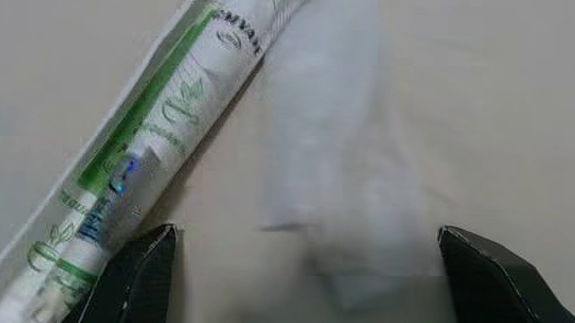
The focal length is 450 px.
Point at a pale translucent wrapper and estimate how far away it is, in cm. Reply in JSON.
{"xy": [334, 123], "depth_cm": 11.3}
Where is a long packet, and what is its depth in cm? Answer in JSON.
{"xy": [237, 10], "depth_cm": 11.4}
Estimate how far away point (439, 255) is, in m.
0.108
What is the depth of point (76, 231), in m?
0.096
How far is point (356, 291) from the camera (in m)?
0.105
